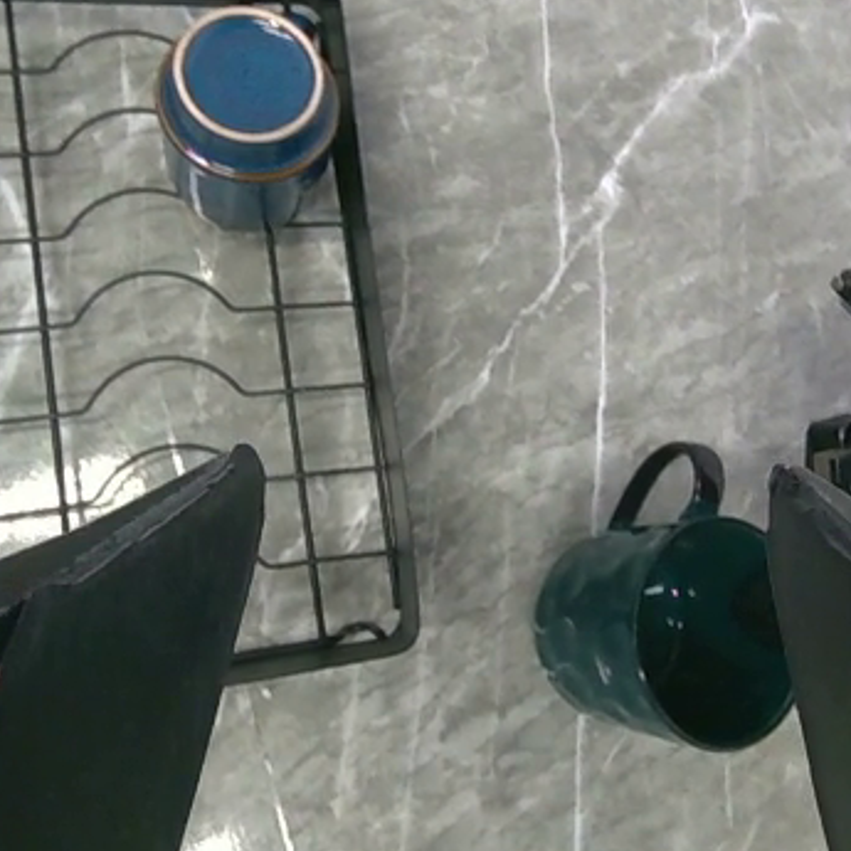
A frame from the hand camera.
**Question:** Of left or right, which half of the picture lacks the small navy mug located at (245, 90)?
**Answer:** right

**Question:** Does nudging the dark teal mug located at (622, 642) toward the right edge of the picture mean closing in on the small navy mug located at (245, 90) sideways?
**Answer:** no

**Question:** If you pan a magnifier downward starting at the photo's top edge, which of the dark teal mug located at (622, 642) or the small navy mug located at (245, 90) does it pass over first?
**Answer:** the small navy mug

